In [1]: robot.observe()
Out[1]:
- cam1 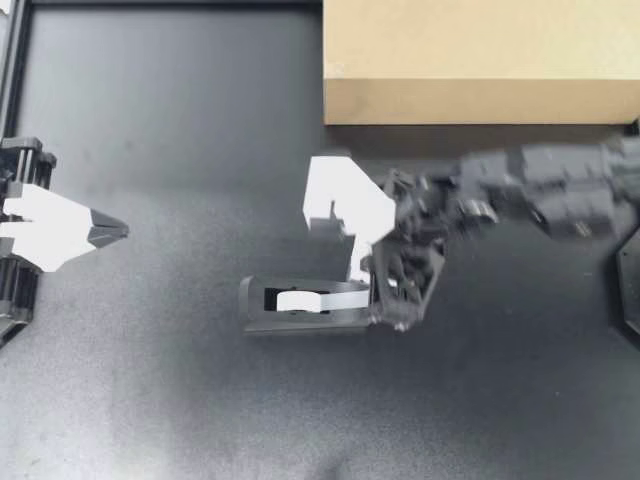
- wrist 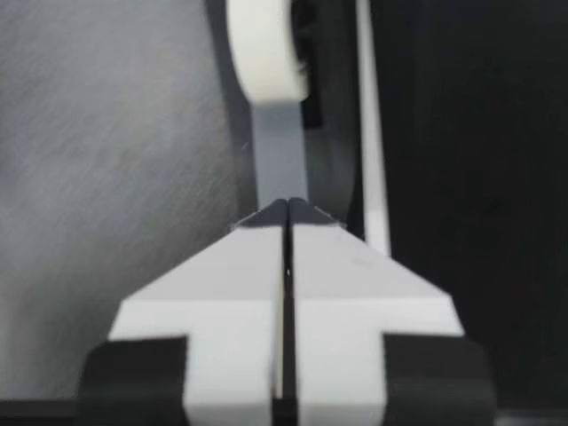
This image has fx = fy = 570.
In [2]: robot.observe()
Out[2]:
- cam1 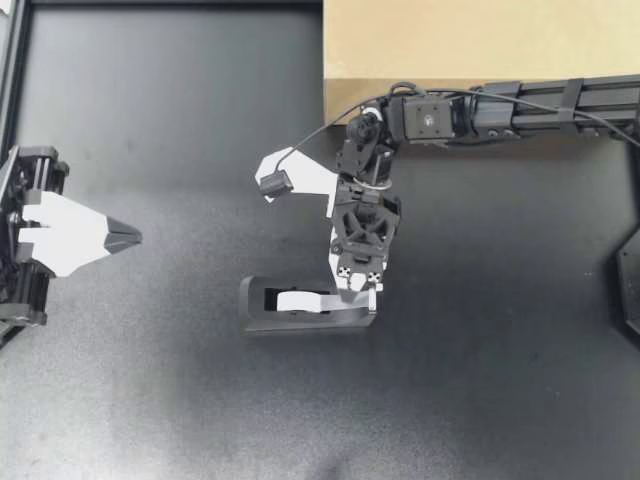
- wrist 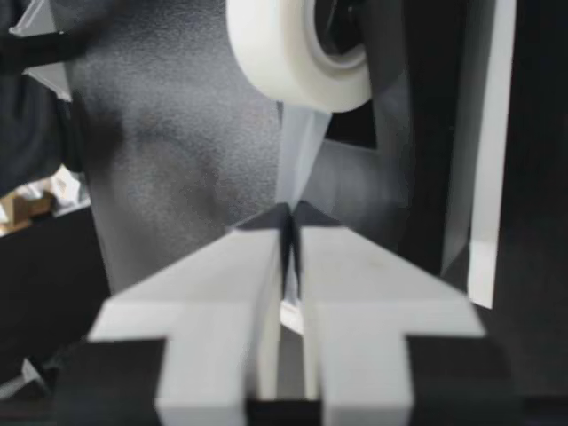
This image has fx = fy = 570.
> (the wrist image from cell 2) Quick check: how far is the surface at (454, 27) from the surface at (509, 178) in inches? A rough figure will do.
2
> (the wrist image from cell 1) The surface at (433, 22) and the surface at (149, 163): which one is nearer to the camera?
surface at (433, 22)
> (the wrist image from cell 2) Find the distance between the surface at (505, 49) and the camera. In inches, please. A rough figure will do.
6
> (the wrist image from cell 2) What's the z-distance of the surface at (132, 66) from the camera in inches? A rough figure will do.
12
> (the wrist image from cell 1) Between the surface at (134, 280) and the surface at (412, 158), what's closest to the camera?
surface at (412, 158)
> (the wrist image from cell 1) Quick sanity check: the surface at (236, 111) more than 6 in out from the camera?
yes
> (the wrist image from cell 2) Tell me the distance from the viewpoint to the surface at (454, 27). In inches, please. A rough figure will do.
6
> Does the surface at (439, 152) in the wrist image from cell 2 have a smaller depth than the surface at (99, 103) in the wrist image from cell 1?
yes
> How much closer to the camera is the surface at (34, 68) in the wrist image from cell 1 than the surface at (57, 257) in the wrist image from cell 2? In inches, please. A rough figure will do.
56
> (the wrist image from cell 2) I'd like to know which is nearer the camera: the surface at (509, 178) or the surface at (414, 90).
surface at (414, 90)
